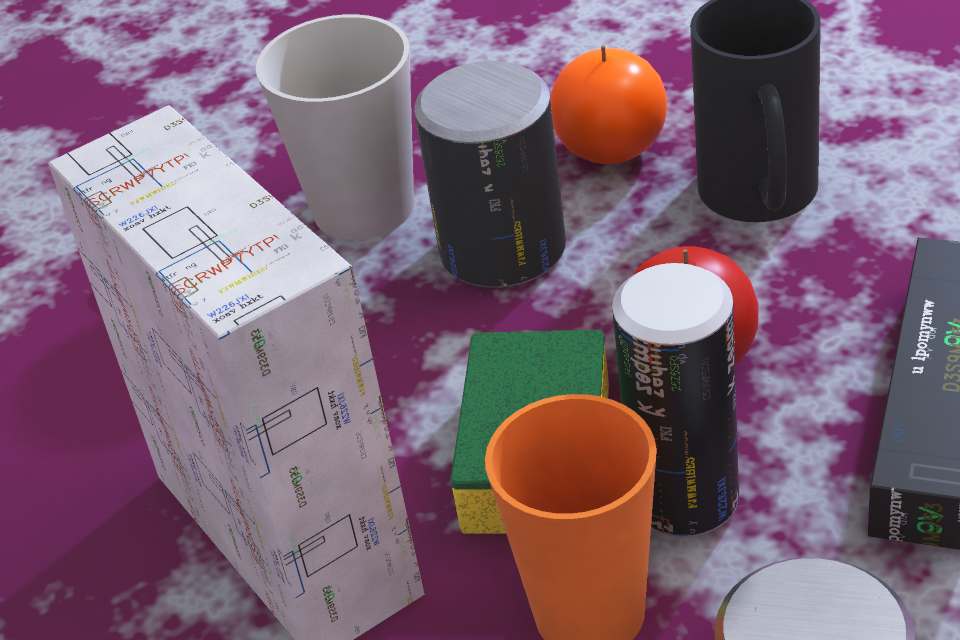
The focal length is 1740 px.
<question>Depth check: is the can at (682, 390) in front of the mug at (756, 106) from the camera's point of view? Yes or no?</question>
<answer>yes</answer>
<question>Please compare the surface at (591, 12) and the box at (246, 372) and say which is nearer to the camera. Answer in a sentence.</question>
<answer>Between the surface at (591, 12) and the box at (246, 372), the one closer to the camera is the box at (246, 372).</answer>
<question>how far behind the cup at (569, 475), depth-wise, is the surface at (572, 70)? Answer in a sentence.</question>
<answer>The range offset of the surface at (572, 70) beyond the cup at (569, 475) is 9.7 inches.</answer>
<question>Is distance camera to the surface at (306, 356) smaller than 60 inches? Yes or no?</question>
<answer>yes</answer>
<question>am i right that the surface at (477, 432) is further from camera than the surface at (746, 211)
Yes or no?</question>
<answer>no</answer>
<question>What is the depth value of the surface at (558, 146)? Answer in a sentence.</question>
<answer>The camera sees the surface at (558, 146) at a depth of 42.7 inches.</answer>
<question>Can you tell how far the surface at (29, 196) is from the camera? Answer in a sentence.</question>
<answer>The distance from the camera to the surface at (29, 196) is 43.8 inches.</answer>
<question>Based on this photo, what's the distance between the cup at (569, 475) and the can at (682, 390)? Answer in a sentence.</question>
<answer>The distance from the cup at (569, 475) to the can at (682, 390) is 2.6 inches.</answer>
